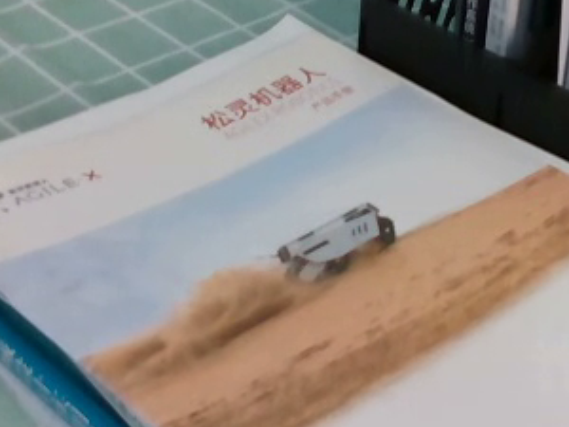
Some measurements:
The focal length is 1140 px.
Query: how far away is the blue-edged book at pixel (67,393) from the camera in this shot
Reply in plain English.
Result: The depth at the blue-edged book at pixel (67,393) is 38.7 centimetres.
Query: Would you say the spot at (376,86) or the spot at (543,274) is farther from the camera? Reply in plain English.
Result: Between the spot at (376,86) and the spot at (543,274), the object deeper in the scene is the spot at (376,86).
Query: Estimate the depth separation of the spot at (404,217) relative to the spot at (558,405). Reply in plain English.
Result: The camera's distance to the spot at (404,217) is greater than its distance to the spot at (558,405) by 7.9 centimetres.
Query: Has the spot at (192,298) got more than 70 centimetres of space between it and the camera?
Result: No
Query: Calculate the distance from the blue-edged book at pixel (67,393) to the spot at (404,217). Reply in plain English.
Result: The distance from the blue-edged book at pixel (67,393) to the spot at (404,217) is 14.0 centimetres.
Query: Depth to the spot at (25,333), please. Reply in plain English.
Result: From where the picture was taken, the spot at (25,333) is about 40.7 centimetres away.
